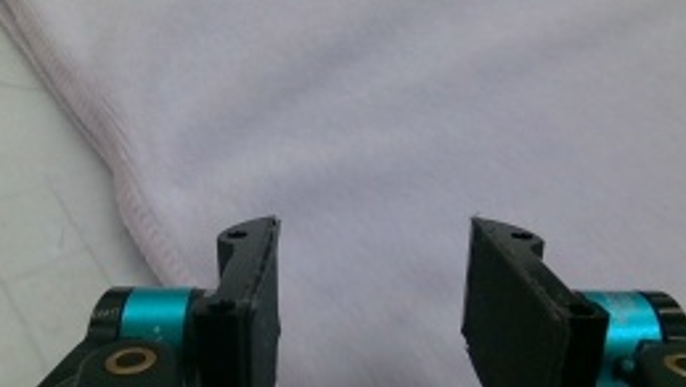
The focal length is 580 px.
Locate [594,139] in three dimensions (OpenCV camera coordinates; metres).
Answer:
(0.091, -0.019, 0.213)

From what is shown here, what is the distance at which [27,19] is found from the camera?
0.19 metres

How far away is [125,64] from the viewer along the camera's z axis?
0.18 meters

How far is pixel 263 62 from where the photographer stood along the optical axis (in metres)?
0.20

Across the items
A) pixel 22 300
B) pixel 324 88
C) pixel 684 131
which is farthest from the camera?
pixel 684 131

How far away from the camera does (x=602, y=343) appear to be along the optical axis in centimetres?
7.1

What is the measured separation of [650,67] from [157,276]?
9.10 inches

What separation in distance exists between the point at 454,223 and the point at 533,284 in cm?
8.8

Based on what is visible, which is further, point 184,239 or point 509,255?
point 184,239

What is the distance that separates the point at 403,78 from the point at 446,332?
104 millimetres

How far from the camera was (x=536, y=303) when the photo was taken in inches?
3.04

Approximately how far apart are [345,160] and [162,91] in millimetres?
61

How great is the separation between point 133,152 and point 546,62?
0.17 metres

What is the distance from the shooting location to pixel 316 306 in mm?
138

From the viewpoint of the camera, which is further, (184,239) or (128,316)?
(184,239)

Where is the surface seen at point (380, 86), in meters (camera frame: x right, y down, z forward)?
(0.013, -0.037, 0.206)

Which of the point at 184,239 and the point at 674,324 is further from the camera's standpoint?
the point at 184,239

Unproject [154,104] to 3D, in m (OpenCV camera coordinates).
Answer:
(-0.057, -0.026, 0.173)

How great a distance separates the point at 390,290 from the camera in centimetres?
14.6

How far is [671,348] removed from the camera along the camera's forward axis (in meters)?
0.07

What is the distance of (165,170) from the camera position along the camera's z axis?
156 mm

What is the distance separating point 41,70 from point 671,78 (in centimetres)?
24.9

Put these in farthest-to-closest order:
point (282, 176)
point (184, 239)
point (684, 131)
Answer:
point (684, 131) > point (282, 176) > point (184, 239)
